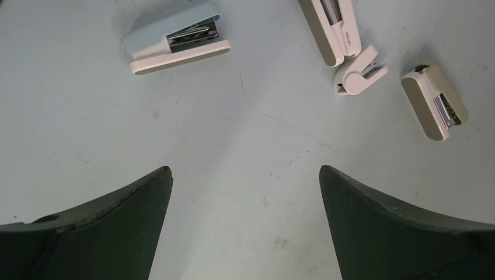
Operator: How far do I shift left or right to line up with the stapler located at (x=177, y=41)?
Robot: Approximately 6.9 centimeters left.
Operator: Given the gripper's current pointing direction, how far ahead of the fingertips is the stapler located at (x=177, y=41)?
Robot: About 15.6 centimeters, forward only.
